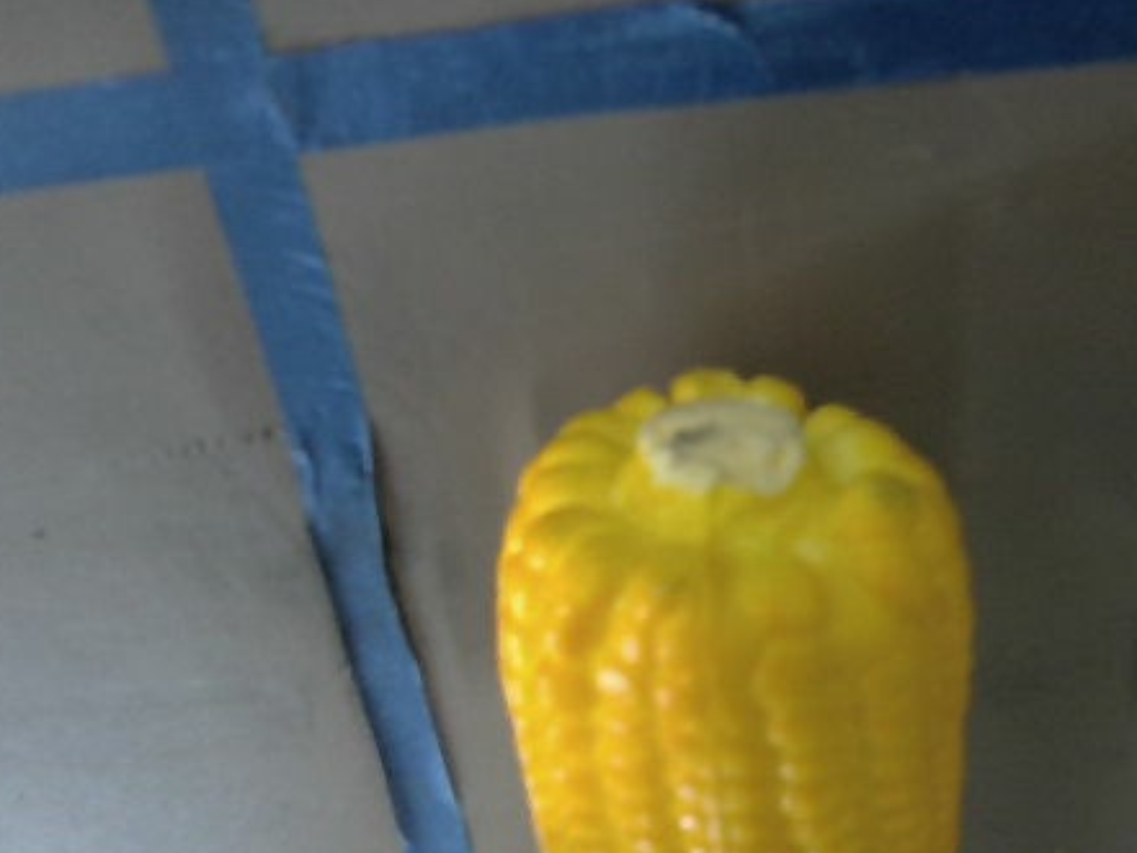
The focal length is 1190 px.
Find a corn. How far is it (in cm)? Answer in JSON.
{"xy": [736, 604], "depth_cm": 11.0}
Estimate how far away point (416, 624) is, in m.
0.161
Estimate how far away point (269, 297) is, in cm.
13.4
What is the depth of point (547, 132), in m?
0.126
